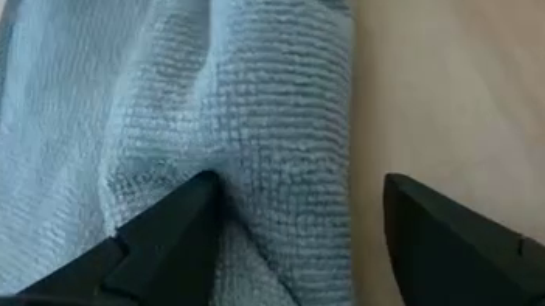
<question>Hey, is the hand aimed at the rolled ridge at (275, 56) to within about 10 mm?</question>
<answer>no</answer>
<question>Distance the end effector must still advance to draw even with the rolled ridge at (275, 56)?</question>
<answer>0.4 in.</answer>
